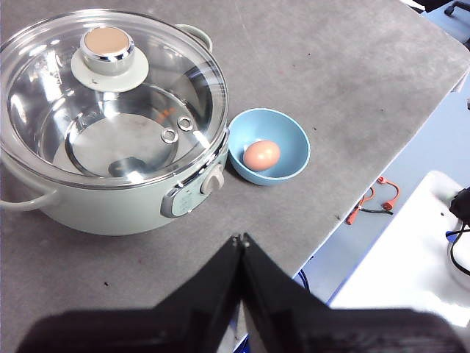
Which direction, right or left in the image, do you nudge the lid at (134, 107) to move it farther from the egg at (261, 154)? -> left
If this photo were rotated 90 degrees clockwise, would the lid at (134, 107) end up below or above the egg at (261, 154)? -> above
